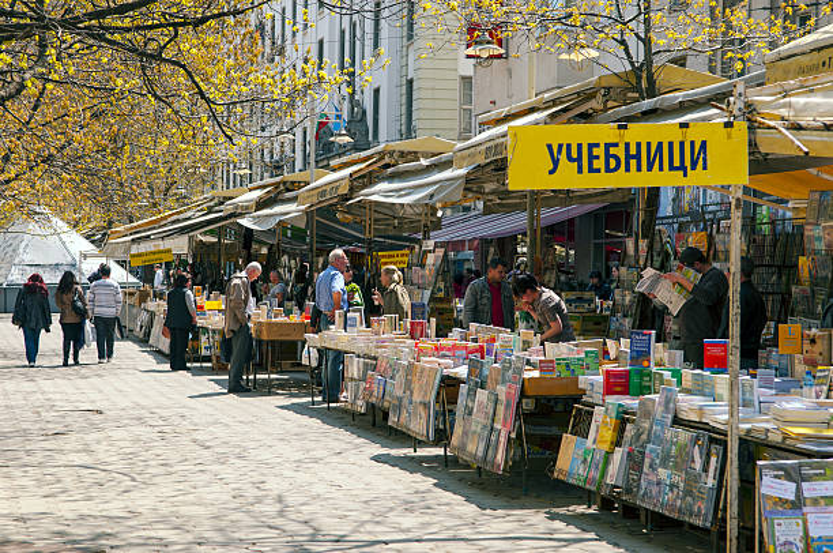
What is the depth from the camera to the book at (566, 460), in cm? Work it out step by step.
Opposite edges: (570, 434), (559, 479)
Physical span parallel to the image plane ≈ 32.8 cm
Apparent span = √((570 - 559)² + (479 - 434)²) = 46 px
Focal length ≈ 1220 px
Depth = focal length · physical span / apparent span = 1220 · 32.8 / 46 = 869.9 cm
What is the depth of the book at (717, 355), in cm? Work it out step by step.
Opposite edges: (716, 339), (716, 370)
Physical span parallel to the image plane ≈ 19.8 cm
Apparent span = 370 - 339 = 31 px
Depth = focal length · physical span / apparent span = 1220 · 19.8 / 31 = 779.2 cm
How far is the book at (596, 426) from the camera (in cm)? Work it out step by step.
Opposite edges: (600, 406), (590, 446)
Physical span parallel to the image plane ≈ 28.2 cm
Apparent span = √((600 - 590)² + (446 - 406)²) = 41 px
Depth = focal length · physical span / apparent span = 1220 · 28.2 / 41 = 839.1 cm
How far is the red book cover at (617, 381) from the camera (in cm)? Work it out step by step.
Opposite edges: (615, 366), (615, 395)
Physical span parallel to the image plane ≈ 19.6 cm
Apparent span = 395 - 366 = 29 px
Depth = focal length · physical span / apparent span = 1220 · 19.6 / 29 = 824.6 cm
